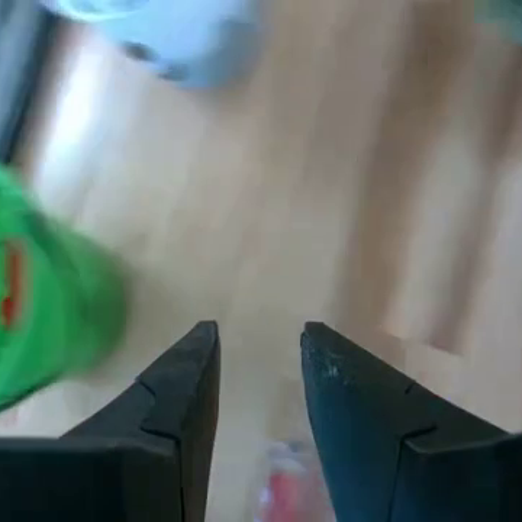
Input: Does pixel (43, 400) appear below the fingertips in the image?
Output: Yes.
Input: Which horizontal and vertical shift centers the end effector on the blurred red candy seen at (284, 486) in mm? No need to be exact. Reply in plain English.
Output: Needs 30 millimeters right and 182 millimeters down to point at the blurred red candy seen at (284, 486).
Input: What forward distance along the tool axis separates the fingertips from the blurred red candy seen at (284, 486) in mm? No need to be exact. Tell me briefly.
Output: Roughly 139 millimeters ahead of the tips.
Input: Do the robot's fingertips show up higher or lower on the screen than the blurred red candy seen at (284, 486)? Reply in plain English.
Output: The robot's fingertips are higher in the photo.
